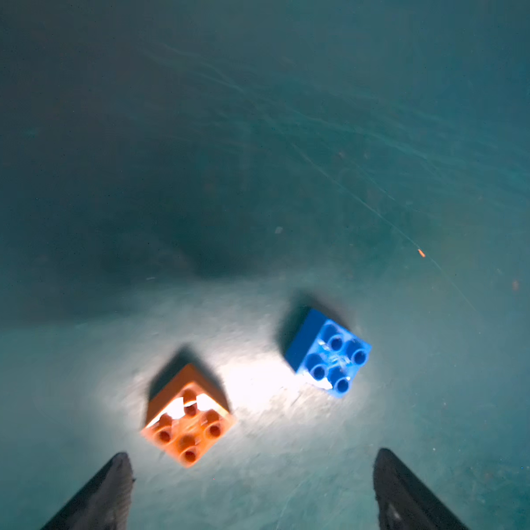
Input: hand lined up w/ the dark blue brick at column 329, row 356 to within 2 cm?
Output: no
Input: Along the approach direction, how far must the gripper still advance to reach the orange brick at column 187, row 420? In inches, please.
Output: 1.3 in
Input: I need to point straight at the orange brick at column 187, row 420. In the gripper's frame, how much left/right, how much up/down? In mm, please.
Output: left 30 mm, down 29 mm
